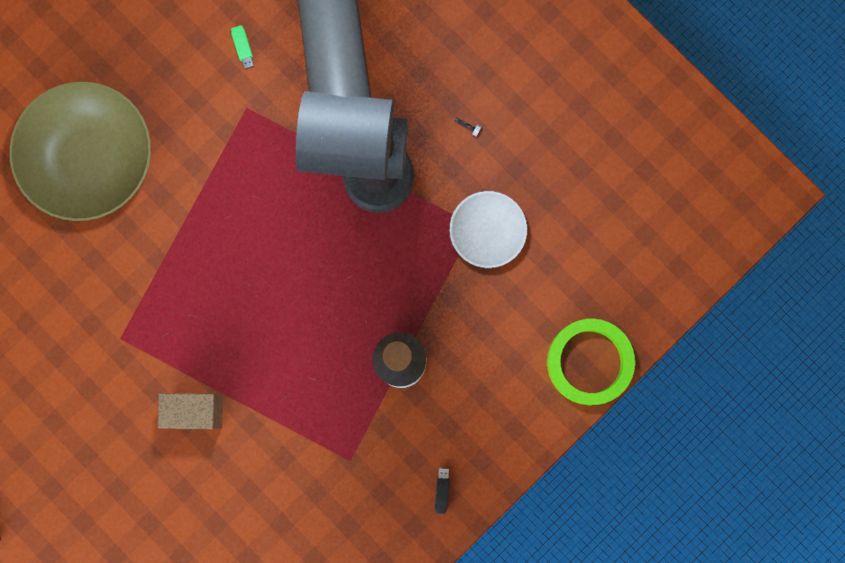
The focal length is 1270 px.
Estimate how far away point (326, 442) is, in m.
1.54
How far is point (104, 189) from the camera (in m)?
1.56
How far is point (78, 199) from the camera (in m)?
1.56
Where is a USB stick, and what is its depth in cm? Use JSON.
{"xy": [242, 47], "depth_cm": 157.8}
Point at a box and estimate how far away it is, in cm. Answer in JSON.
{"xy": [190, 411], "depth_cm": 147.6}
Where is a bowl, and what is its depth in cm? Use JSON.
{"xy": [488, 229], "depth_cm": 155.7}
